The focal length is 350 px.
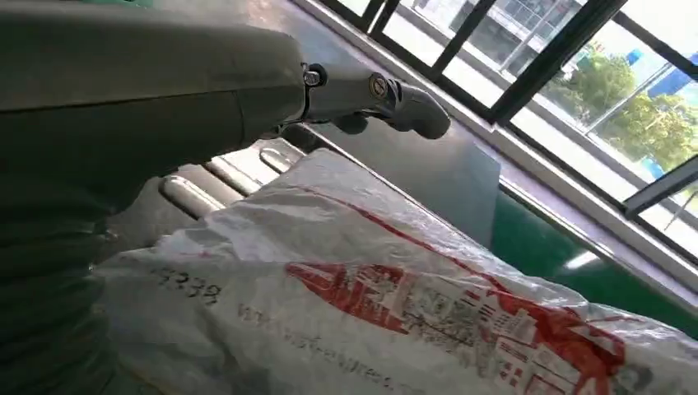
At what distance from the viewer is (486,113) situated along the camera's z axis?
2418mm

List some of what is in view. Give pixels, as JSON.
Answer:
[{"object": "parcel", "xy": [395, 313]}]
